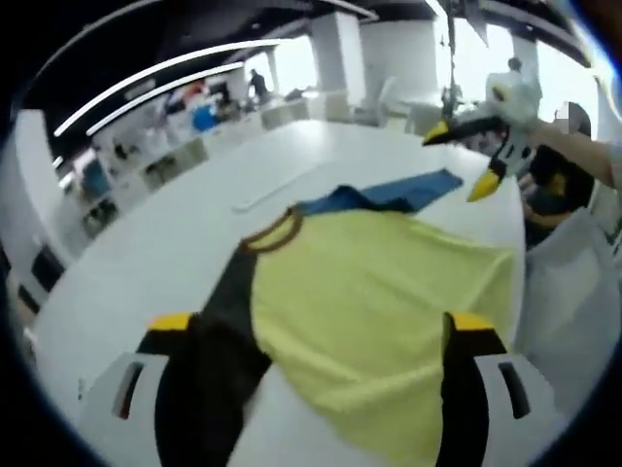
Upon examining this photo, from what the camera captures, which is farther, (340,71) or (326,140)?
(340,71)

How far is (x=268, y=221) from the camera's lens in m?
0.420

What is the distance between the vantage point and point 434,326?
0.206 m

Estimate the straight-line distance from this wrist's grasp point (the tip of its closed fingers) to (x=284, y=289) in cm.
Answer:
17.1

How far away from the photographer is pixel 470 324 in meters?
0.073

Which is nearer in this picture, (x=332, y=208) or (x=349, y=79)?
(x=332, y=208)

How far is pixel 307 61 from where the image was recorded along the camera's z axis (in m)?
3.702

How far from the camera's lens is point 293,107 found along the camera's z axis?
2.717 metres

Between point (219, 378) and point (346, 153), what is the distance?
670 millimetres

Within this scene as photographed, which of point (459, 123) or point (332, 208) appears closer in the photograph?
point (459, 123)

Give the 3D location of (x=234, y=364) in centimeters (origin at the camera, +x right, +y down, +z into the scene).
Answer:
(-10.5, 16.9, 20.2)

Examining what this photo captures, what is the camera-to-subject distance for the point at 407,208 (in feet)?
1.228

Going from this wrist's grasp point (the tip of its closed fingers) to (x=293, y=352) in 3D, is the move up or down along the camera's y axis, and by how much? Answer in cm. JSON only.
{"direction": "down", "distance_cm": 9.2}

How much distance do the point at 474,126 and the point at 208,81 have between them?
7.377 meters

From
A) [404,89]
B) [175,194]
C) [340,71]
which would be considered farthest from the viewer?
[404,89]

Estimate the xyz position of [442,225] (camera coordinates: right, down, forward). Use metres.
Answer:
(0.235, -0.006, 0.344)

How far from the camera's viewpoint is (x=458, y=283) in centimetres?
24.5

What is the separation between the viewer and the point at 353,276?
286mm

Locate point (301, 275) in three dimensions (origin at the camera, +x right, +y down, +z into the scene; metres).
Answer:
(-0.025, 0.070, 0.299)

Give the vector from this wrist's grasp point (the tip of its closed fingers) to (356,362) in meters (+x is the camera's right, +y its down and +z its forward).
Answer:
(0.044, 0.099, 0.070)

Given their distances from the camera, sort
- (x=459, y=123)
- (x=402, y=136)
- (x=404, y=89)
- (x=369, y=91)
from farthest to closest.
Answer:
(x=369, y=91) → (x=404, y=89) → (x=402, y=136) → (x=459, y=123)

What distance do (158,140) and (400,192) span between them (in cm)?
228.8

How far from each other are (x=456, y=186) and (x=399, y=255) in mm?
294

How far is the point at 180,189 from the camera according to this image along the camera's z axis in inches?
25.47

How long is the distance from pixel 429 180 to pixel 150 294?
0.682 metres

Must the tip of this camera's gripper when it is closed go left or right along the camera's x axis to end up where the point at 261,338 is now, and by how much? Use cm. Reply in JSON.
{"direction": "left", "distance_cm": 6.8}

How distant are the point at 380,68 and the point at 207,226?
5482 mm
